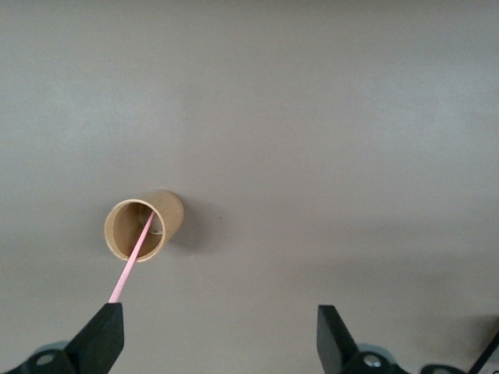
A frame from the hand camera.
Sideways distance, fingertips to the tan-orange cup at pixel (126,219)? Left by 15.6 cm
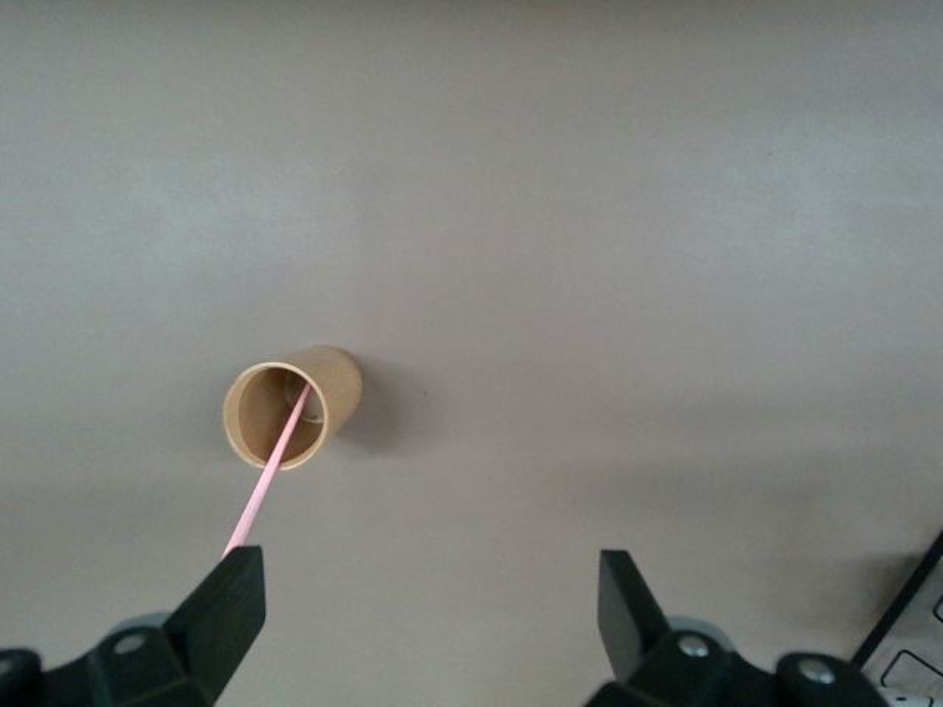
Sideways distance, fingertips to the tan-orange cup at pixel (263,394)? Left by 16.1 cm
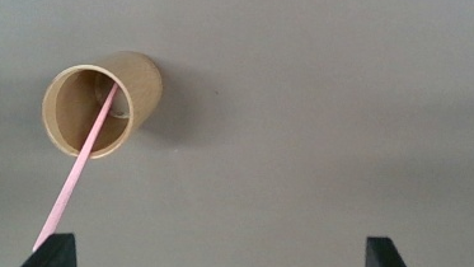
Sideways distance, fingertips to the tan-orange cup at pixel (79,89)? Left by 15.9 cm
